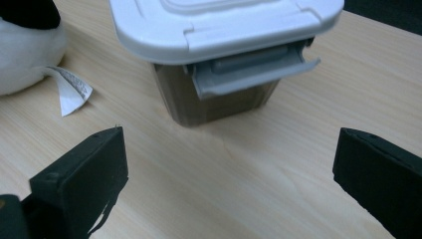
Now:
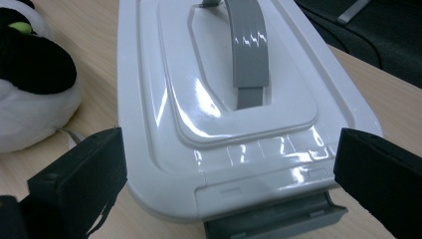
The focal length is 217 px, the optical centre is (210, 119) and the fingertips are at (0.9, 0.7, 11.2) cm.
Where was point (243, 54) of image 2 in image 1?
out of view
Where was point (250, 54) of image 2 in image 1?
out of view
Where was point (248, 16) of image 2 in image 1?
out of view
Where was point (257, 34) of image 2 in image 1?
out of view
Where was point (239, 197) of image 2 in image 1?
[226, 36]
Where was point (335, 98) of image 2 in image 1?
out of view
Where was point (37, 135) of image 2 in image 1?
[26, 74]
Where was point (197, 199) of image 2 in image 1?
[186, 38]
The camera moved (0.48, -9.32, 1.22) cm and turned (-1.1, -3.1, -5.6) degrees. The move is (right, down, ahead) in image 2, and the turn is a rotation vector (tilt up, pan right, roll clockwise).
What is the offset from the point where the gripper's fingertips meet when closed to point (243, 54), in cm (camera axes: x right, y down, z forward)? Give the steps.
Match in image 1: out of view, so can't triangulate
Estimated depth ~ 14.9 cm
Right of the camera = (x - centre x) * depth / focal length = (243 - 210) * 14.9 / 217 = 2.3 cm
Down from the camera = (y - centre y) * depth / focal length = (54 - 119) * 14.9 / 217 = -4.5 cm
From the fingertips = (right, down, depth) - fingertips = (2.3, -4.5, 14.9) - (0.9, 0.7, 11.2) = (1.4, -5.2, 3.7) cm
Between the fingers? no
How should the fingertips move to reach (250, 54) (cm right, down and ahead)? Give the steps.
Match in image 1: out of view, so can't triangulate
Estimated depth ~ 15.0 cm
Right of the camera = (x - centre x) * depth / focal length = (250 - 210) * 15.0 / 217 = 2.8 cm
Down from the camera = (y - centre y) * depth / focal length = (54 - 119) * 15.0 / 217 = -4.5 cm
From the fingertips = (right, down, depth) - fingertips = (2.8, -4.5, 15.0) - (0.9, 0.7, 11.2) = (1.9, -5.2, 3.8) cm
Between the fingers? no
